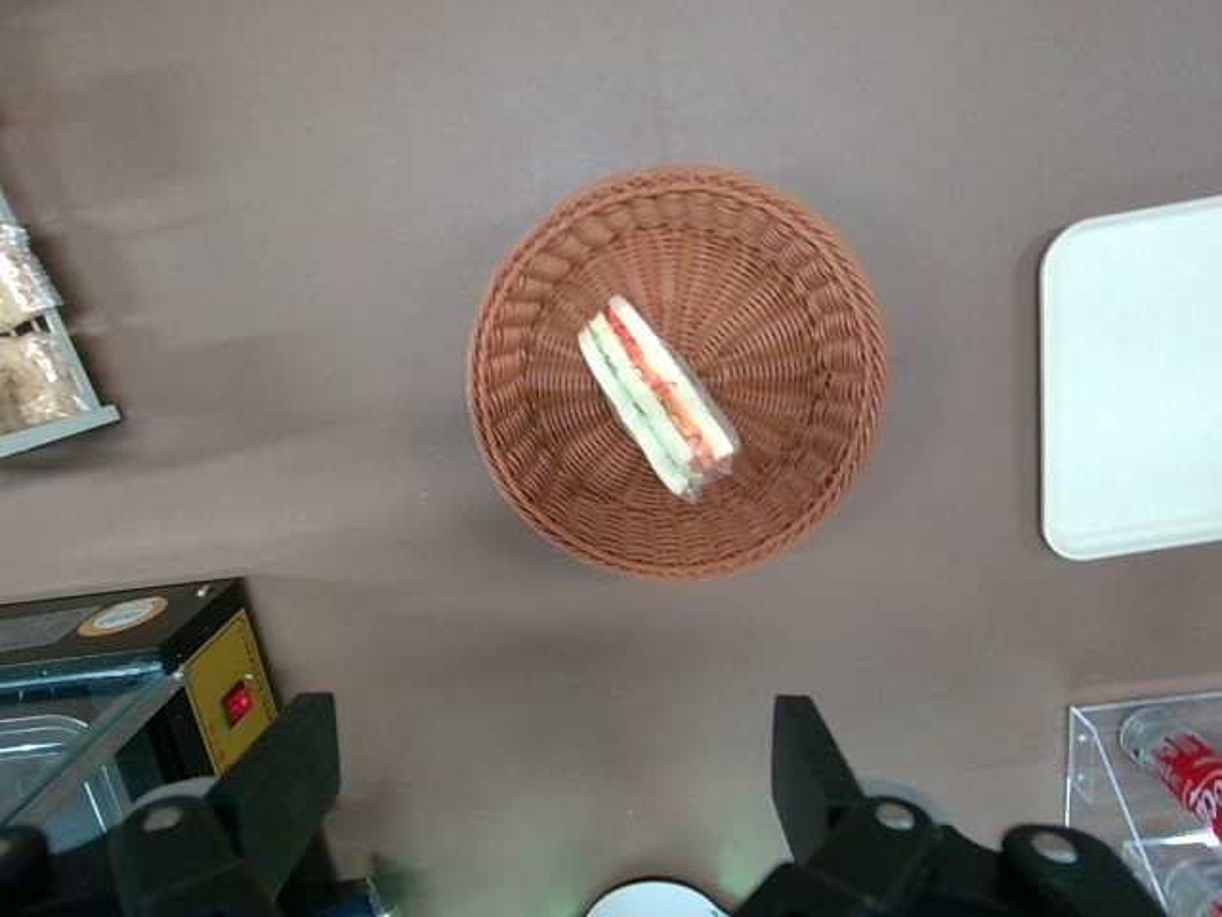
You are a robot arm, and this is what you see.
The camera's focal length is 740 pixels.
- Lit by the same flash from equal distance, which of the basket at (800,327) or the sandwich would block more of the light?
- The basket.
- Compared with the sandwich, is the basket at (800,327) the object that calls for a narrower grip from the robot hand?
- No.
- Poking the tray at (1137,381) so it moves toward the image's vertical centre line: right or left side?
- Right.
